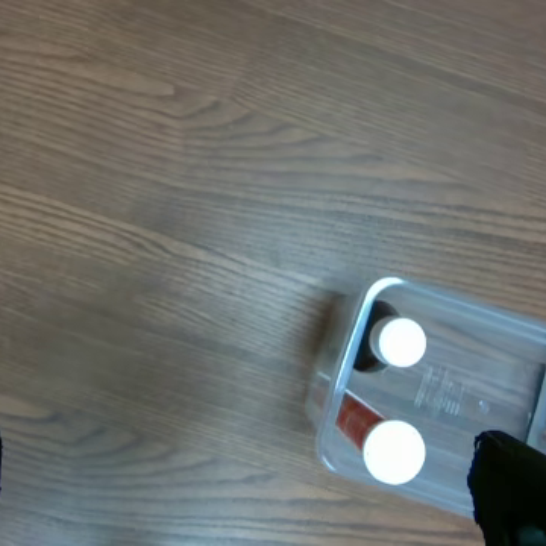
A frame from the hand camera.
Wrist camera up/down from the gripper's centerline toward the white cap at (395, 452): down
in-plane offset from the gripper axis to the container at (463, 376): 0.195 m right and 0.190 m down
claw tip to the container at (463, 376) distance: 0.380 m
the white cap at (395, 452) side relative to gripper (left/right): right
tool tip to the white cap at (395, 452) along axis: 0.126 m
